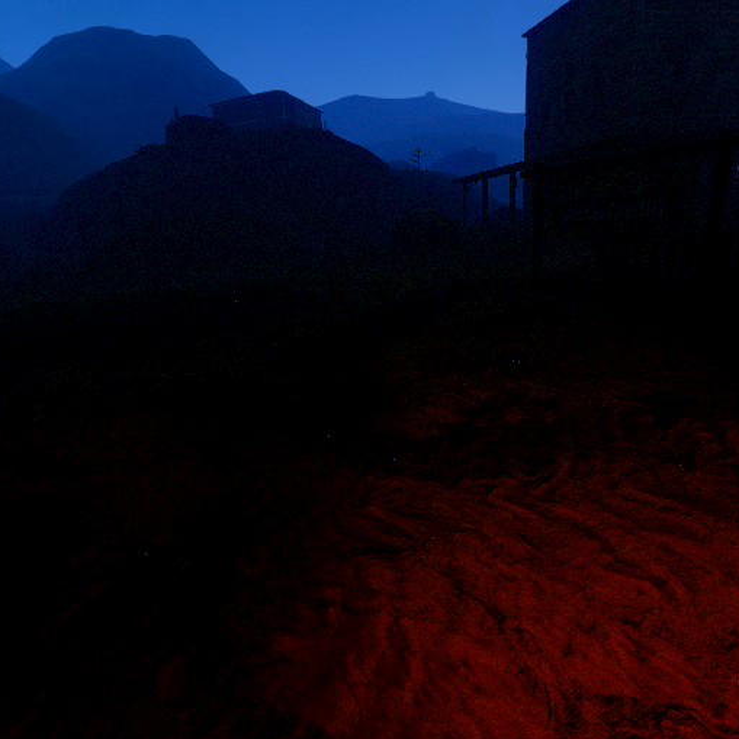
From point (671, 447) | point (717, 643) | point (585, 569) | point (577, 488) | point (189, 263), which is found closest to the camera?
point (717, 643)

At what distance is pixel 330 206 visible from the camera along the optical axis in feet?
90.3

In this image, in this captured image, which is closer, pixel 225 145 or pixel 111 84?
pixel 225 145

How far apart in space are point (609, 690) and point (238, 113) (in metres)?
52.3

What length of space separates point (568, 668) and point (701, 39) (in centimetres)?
2715

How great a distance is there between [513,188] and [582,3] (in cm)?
886

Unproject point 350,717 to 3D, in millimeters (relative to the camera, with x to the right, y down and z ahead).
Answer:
(-69, 1112, 1546)

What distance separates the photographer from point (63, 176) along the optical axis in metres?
46.7

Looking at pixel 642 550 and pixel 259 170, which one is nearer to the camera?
pixel 642 550

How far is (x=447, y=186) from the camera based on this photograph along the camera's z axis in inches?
1516

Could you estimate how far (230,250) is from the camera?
20599 millimetres

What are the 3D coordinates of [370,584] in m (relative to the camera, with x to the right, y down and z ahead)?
(0.00, 0.93, 2.09)

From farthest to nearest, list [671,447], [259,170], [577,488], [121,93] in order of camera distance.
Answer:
[121,93], [259,170], [671,447], [577,488]

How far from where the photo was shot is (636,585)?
6.67ft

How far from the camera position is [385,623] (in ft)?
6.18

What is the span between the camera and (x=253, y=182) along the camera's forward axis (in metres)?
26.7

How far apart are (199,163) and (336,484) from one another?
30.3 m

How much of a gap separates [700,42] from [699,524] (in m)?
26.0

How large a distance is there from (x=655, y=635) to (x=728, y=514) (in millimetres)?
1037

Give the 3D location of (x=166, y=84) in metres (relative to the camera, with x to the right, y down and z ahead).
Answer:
(-32.33, -45.20, 69.15)

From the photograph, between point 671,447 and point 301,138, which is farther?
point 301,138

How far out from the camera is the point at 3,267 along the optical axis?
2273 cm

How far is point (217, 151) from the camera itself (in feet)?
93.0
